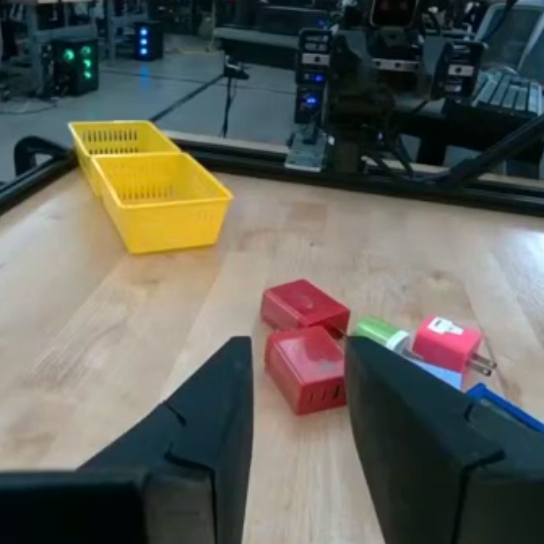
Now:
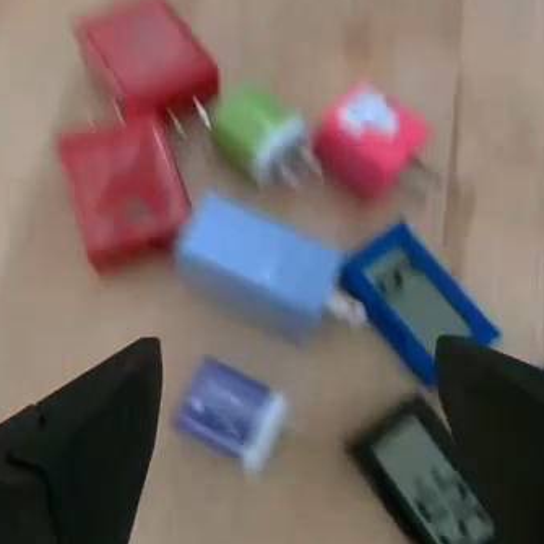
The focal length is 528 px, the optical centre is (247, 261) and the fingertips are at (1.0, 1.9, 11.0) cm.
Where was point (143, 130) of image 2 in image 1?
[318, 330]
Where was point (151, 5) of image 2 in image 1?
[303, 284]
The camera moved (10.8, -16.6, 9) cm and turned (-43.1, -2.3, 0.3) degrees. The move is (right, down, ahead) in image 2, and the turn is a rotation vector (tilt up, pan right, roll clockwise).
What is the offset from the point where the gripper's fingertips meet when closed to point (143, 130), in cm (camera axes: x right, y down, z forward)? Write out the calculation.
Same point in image 1: (318, 330)
Lens distortion: small
Corrected for the turn = (318, 330) rotated by (43.1, 2.3, -0.3) degrees = (358, -120)
Shift in y = -120 - 130 = -250 px
Pixels from centre = -120 - 261 = -381 px
Depth = (focal length * move down - pixels from centre * move ahead) / shift = (528 * (-16.6) - (-381) * 9) / (-250) = (-8764.8 - (-3429)) / (-250) = -5335.8 / (-250) = 21.3 cm
Right of the camera = (x - centre x) * depth / focal length = (143 - 247) * 21.3 / 528 = -4.2 cm
Down from the camera = (y - centre y) * depth / focal length = (130 - 261) * 21.3 / 528 = -5.3 cm
Offset = (right, down, depth) - fingertips = (-4.2, -5.3, 21.3) - (1.0, 1.9, 11.0) = (-5.2, -7.2, 10.3) cm
If I closed now, would that point be between the fingertips? no
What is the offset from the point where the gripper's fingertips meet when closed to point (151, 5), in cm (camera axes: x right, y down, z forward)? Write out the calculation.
Same point in image 1: (303, 284)
Lens distortion: small
Corrected for the turn = (303, 284) rotated by (43.1, 2.3, -0.3) degrees = (346, -194)
Shift in y = -194 - 5 = -199 px
Pixels from centre = -194 - 261 = -455 px
Depth = (focal length * move down - pixels from centre * move ahead) / shift = (528 * (-16.6) - (-455) * 9) / (-199) = (-8764.8 - (-4095)) / (-199) = -4669.8 / (-199) = 23.5 cm
Right of the camera ~ -4.3 cm
Down from the camera ~ -11.5 cm
Offset = (right, down, depth) - fingertips = (-4.3, -11.5, 23.5) - (1.0, 1.9, 11.0) = (-5.3, -13.4, 12.5) cm
If I closed now, would that point be between the fingertips? no
